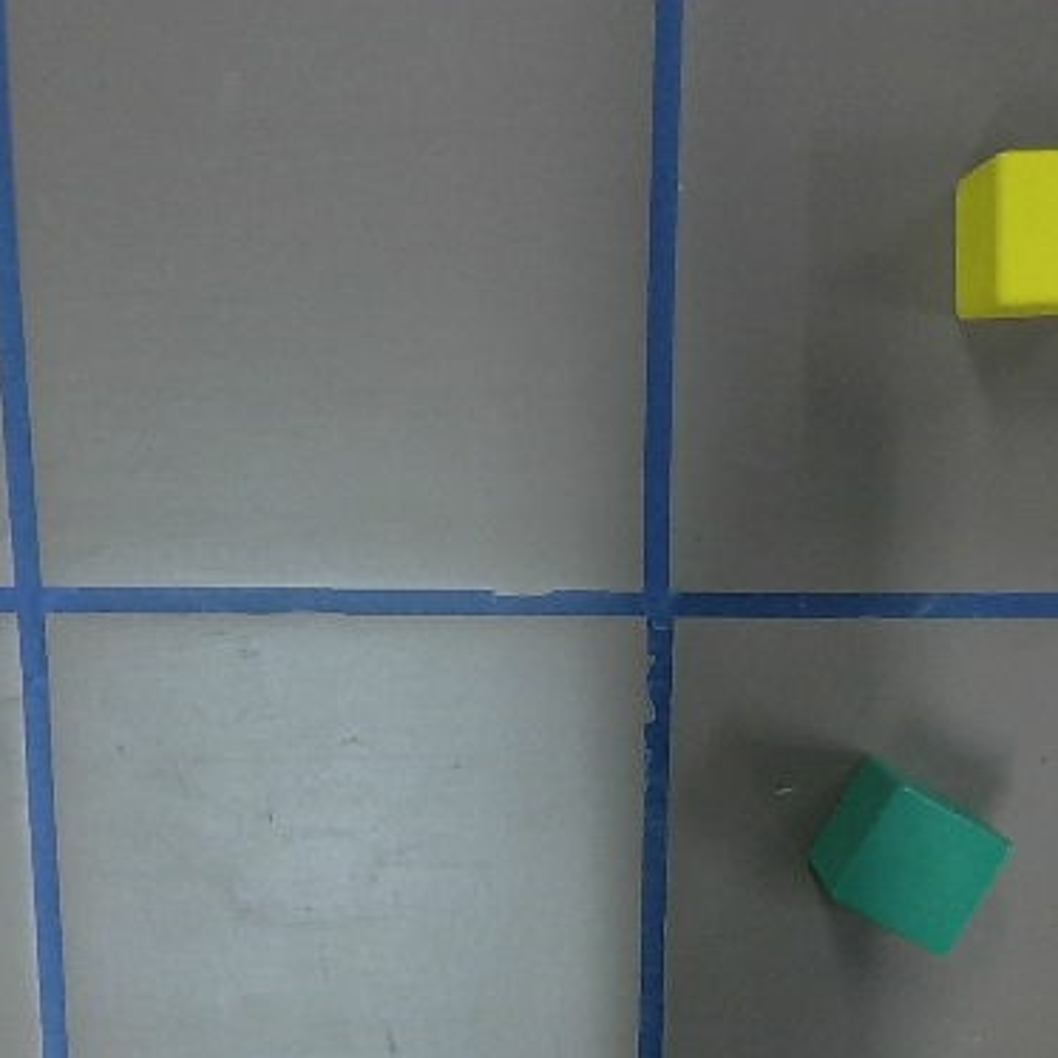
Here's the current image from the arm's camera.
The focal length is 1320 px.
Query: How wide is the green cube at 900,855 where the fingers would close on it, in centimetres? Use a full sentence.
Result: The span of the green cube at 900,855 from edge to edge is 6.2 cm.
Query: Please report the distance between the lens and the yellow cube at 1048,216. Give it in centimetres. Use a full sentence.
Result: Looking through the camera, the yellow cube at 1048,216 is about 43.3 cm away.
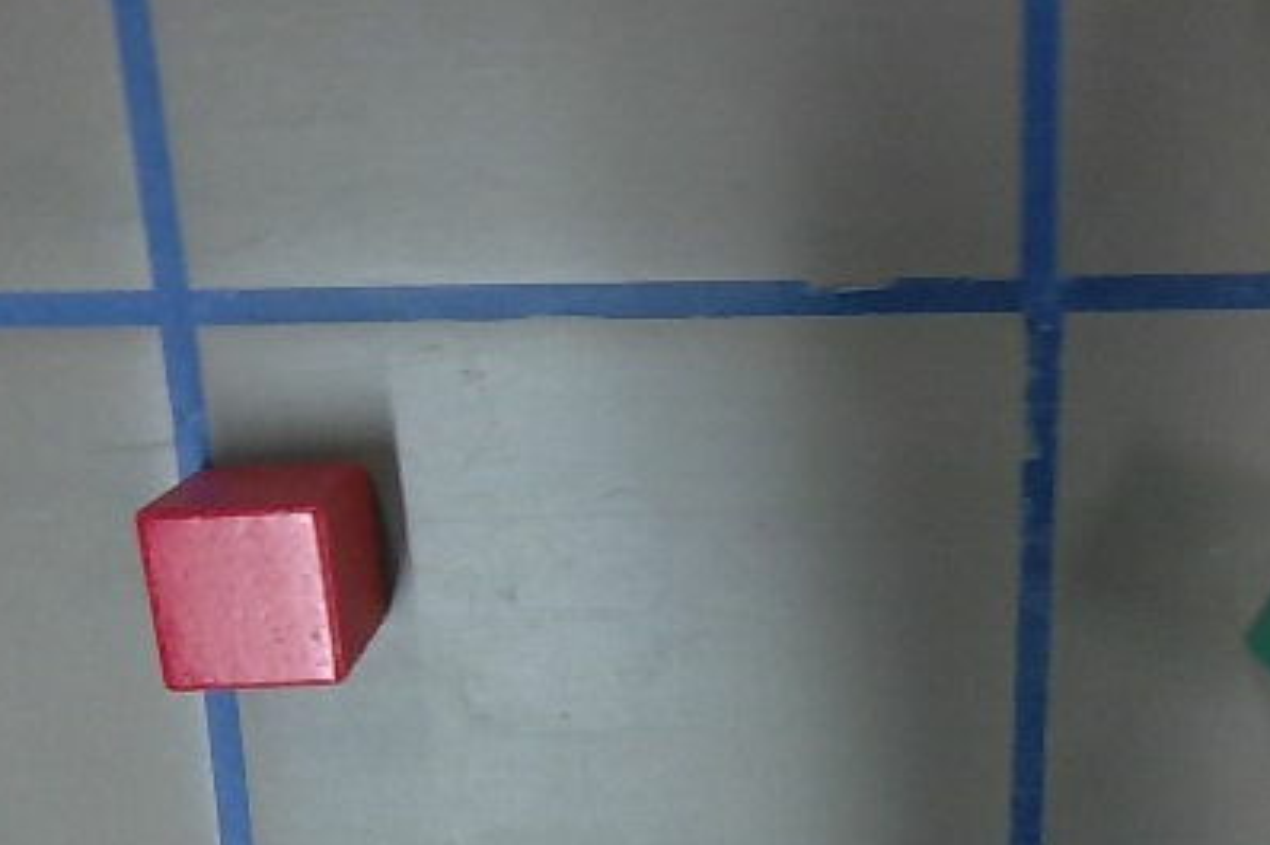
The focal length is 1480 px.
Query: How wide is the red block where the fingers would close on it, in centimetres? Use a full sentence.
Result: The span of the red block from edge to edge is 6.4 cm.
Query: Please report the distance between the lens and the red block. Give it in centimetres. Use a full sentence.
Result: Looking through the camera, the red block is about 37.8 cm away.
